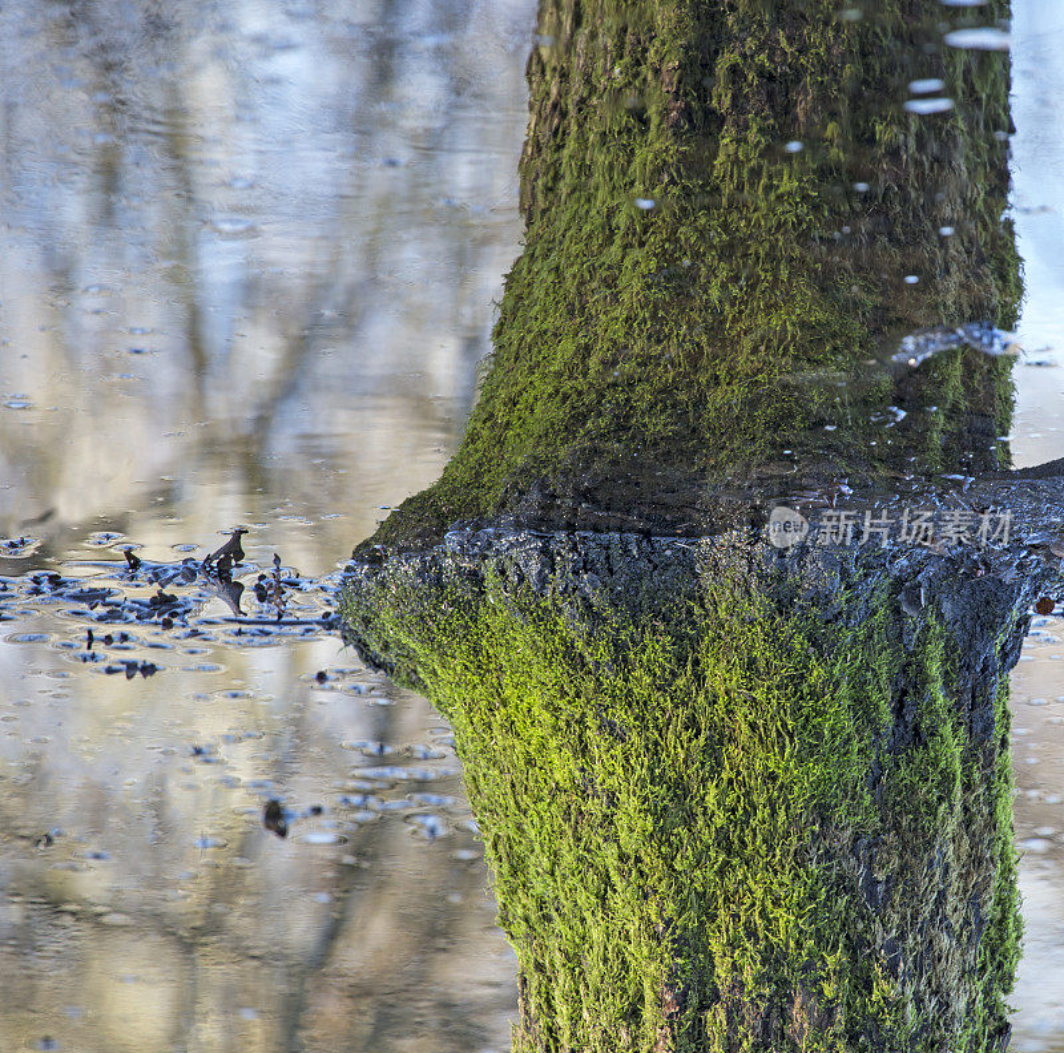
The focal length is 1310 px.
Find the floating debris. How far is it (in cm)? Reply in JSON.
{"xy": [954, 341], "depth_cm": 83.5}
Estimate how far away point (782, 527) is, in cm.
76.5
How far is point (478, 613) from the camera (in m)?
0.856
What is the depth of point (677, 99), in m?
0.843
